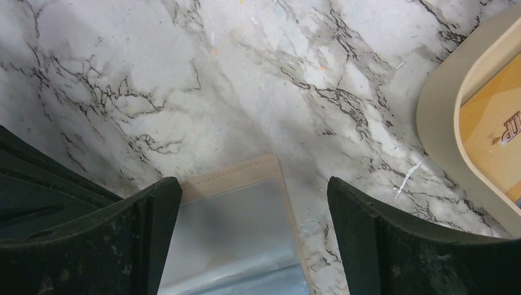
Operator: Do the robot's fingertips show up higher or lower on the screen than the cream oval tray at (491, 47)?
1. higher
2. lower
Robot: 2. lower
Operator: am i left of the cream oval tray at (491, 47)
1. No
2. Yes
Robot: 2. Yes
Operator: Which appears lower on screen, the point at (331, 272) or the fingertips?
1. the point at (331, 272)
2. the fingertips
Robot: 1. the point at (331, 272)
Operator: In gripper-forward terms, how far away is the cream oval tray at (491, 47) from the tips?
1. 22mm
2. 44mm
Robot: 1. 22mm
